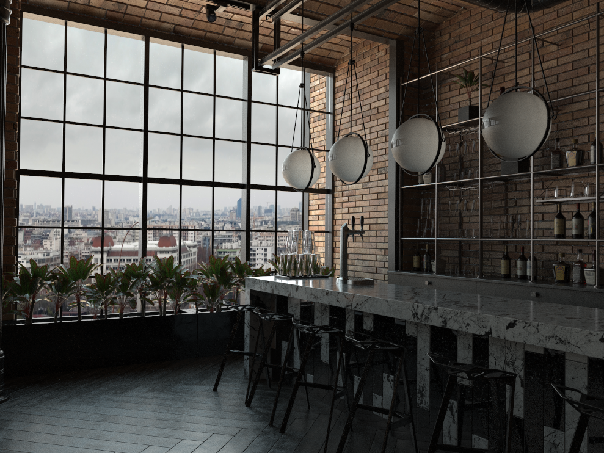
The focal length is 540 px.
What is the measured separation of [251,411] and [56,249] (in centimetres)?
287

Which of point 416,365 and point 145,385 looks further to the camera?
point 145,385

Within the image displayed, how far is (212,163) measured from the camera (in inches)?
250

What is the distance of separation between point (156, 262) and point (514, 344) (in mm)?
3935

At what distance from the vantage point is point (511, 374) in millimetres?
2198

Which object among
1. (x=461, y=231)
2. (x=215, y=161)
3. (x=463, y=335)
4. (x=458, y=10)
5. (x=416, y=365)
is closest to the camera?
(x=463, y=335)

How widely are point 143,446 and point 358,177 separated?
2.29m

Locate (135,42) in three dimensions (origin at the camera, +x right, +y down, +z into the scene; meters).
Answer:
(-1.81, -2.00, 5.91)

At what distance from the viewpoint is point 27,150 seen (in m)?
5.36

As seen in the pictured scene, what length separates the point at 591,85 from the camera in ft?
14.9

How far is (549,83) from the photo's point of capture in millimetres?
4868

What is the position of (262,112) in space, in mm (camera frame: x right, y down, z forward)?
(-489, -1412, 6687)

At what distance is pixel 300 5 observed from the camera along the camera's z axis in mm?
5360

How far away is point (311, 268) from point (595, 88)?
282 cm

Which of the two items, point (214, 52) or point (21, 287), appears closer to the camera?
point (21, 287)

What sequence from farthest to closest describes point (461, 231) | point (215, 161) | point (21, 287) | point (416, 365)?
point (215, 161)
point (461, 231)
point (21, 287)
point (416, 365)

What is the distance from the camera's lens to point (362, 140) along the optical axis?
12.9 ft

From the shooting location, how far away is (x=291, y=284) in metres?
4.11

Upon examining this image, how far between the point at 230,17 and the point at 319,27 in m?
2.02

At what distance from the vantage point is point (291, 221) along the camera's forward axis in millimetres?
6869

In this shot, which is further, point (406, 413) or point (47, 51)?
point (47, 51)

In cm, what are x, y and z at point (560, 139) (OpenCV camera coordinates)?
(228, -77, 477)

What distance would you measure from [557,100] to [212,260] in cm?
371
